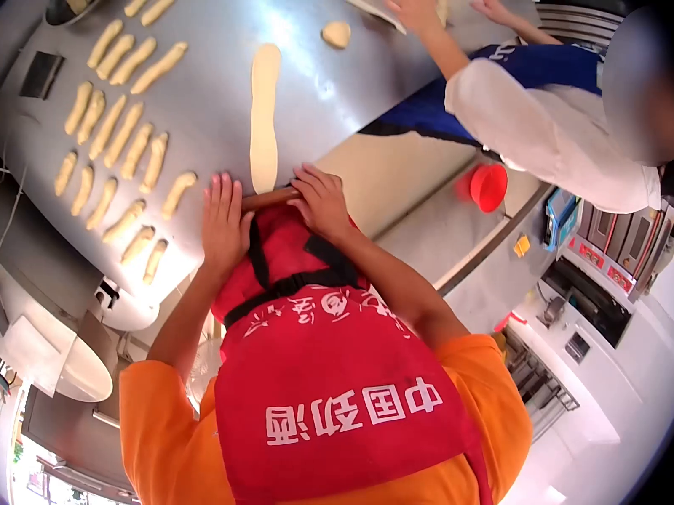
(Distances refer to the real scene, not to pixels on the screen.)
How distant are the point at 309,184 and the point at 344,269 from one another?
173 mm

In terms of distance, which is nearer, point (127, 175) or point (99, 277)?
point (127, 175)

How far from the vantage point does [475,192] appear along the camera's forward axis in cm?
144.3

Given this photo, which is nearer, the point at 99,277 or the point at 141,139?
the point at 141,139

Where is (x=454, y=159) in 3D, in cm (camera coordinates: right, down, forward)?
(74.4, -57.2, 142.4)

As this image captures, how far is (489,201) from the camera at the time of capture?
142.9 cm

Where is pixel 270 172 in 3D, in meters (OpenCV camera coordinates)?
(-0.129, -0.157, 0.476)

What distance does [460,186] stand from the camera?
148.1cm

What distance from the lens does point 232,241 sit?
44.0 cm

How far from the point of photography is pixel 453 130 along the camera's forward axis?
1.912ft

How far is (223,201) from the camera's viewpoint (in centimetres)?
43.8

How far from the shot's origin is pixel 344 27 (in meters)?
0.36

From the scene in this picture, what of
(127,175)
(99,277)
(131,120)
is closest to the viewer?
(131,120)

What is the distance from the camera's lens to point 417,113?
59.4cm

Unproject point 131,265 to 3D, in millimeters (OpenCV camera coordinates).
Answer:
(-461, 32, 446)

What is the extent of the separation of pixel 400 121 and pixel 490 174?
114.5 centimetres

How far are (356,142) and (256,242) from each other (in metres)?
0.80

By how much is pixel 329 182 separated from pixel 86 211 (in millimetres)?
532

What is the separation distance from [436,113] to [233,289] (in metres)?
0.63

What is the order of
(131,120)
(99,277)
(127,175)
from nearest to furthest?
(131,120), (127,175), (99,277)

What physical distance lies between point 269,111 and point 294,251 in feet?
0.88

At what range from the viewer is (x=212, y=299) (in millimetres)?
440

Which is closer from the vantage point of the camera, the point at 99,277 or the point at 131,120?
the point at 131,120
